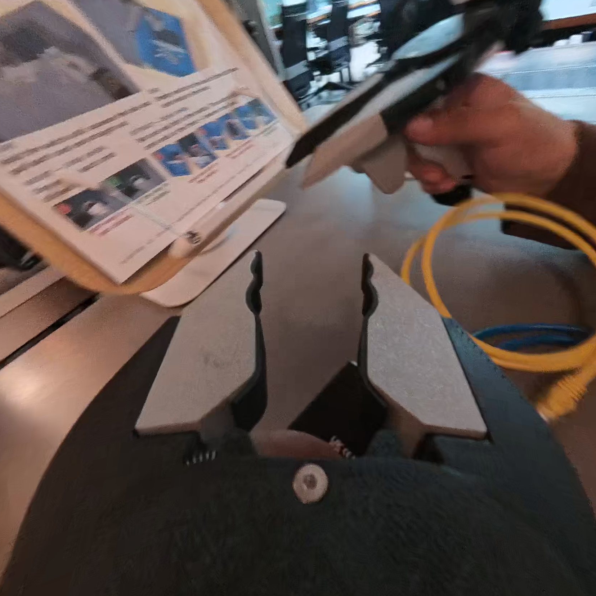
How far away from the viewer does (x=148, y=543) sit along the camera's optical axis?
4.7 cm

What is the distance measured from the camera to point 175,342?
0.086 m

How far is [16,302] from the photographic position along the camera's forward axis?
16.68 inches

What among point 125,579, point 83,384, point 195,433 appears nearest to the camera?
point 125,579

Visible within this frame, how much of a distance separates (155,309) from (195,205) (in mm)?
142

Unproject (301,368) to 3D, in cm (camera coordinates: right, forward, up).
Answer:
(0.4, 24.4, -5.7)

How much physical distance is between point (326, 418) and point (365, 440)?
1.04 inches

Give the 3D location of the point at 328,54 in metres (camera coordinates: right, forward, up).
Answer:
(0.353, 3.057, 2.731)

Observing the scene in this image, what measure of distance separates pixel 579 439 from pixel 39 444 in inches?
15.30

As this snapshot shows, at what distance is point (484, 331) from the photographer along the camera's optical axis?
217 millimetres

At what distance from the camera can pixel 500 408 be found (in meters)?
0.065

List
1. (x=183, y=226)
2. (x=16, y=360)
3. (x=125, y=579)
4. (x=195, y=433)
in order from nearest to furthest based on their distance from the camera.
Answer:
(x=125, y=579) → (x=195, y=433) → (x=183, y=226) → (x=16, y=360)

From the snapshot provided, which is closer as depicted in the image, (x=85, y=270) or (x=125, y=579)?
(x=125, y=579)

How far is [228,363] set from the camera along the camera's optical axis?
0.258ft

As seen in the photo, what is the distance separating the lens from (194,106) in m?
0.285

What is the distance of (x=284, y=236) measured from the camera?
0.384 m

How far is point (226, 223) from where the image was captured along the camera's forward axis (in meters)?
0.279

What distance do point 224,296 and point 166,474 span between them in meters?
0.055

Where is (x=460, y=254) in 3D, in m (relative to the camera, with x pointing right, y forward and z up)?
(0.167, 0.285, 0.046)

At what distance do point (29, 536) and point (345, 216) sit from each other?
0.378 m

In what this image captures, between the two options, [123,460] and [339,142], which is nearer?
[123,460]

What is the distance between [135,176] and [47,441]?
0.754 ft

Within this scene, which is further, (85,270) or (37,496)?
(85,270)
